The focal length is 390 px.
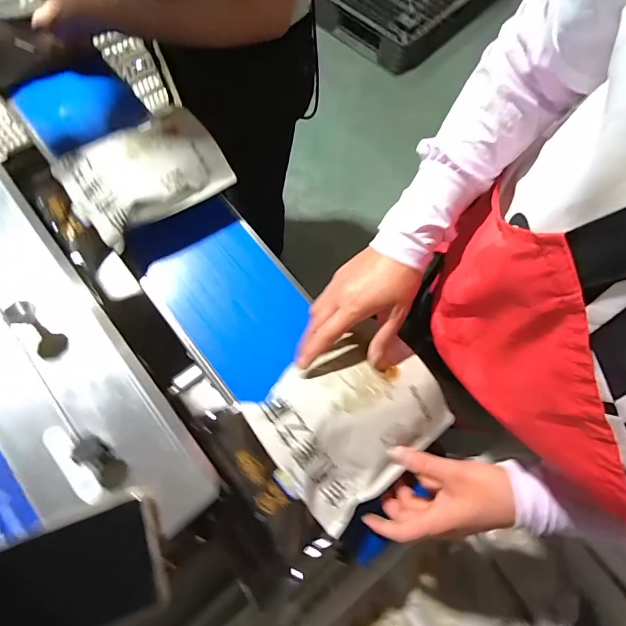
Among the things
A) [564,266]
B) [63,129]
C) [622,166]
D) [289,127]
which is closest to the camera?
[622,166]

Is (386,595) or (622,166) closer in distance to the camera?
(622,166)

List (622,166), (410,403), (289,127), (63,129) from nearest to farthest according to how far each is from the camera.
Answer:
1. (622,166)
2. (410,403)
3. (63,129)
4. (289,127)

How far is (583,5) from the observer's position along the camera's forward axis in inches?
8.30

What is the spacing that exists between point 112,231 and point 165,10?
315 millimetres

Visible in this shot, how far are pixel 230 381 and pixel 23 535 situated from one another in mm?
215

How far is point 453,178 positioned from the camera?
33.9cm

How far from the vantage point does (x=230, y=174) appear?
480mm

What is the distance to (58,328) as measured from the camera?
32.9 cm

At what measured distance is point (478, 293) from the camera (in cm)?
29.1

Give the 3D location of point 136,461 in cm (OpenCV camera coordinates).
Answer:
(-13.3, 11.2, 29.4)

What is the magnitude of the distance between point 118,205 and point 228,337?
18.9 centimetres

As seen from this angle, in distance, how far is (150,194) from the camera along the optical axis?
438 millimetres

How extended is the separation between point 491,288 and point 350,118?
1718mm

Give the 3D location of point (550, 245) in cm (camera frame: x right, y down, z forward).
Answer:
(12.4, -3.5, 20.3)

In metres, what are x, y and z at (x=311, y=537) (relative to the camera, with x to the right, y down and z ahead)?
(-0.001, 0.202, 0.350)

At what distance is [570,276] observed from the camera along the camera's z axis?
19.8 cm

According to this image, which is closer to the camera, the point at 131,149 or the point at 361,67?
the point at 131,149

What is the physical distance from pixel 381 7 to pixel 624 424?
7.533 feet

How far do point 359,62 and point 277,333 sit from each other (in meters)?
1.892

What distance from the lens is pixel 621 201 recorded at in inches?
6.62

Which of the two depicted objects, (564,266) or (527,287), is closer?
(564,266)

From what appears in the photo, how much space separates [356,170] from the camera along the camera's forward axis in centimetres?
160.0
